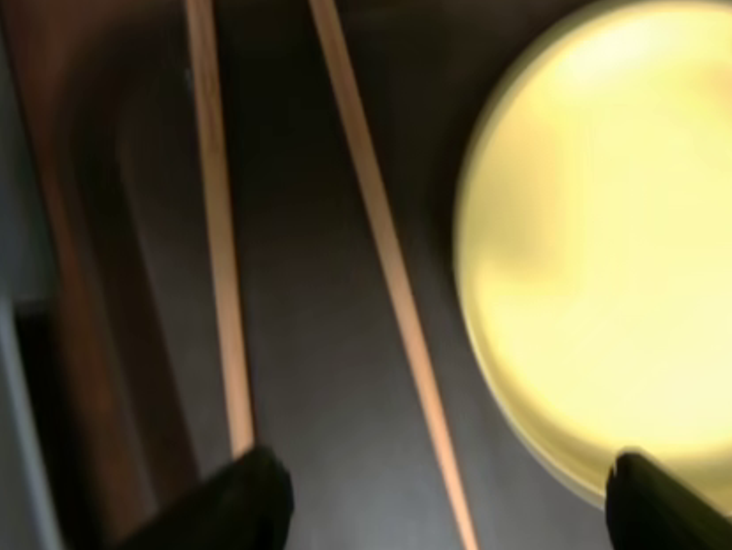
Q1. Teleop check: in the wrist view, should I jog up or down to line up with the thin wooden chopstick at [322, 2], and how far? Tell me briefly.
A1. Around 7.0 centimetres up, I think.

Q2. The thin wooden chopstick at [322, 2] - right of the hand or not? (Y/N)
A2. N

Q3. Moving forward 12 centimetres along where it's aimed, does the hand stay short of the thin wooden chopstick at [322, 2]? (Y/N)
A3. Y

